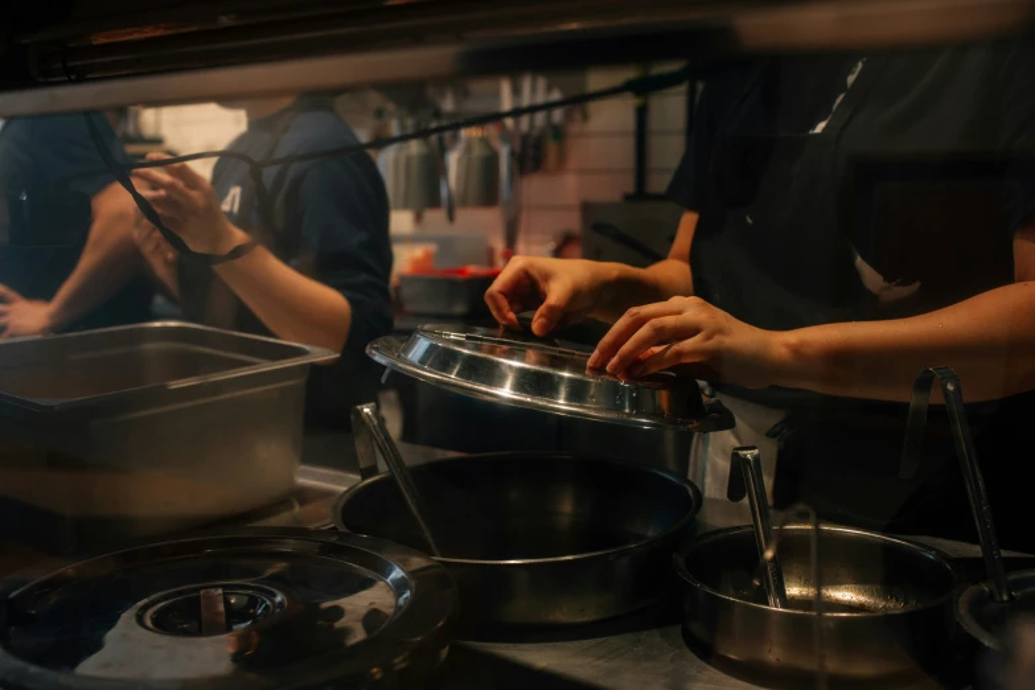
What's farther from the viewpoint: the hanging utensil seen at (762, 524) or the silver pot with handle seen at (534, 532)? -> The silver pot with handle is the farther one.
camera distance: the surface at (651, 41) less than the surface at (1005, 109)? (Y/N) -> Y.
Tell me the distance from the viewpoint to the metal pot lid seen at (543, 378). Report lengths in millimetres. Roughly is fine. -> It's 1039 millimeters away.
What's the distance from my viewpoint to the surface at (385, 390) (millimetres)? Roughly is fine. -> Estimated at 1420 millimeters.
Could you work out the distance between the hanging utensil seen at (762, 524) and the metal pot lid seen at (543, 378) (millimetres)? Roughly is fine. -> That's roughly 187 millimeters.
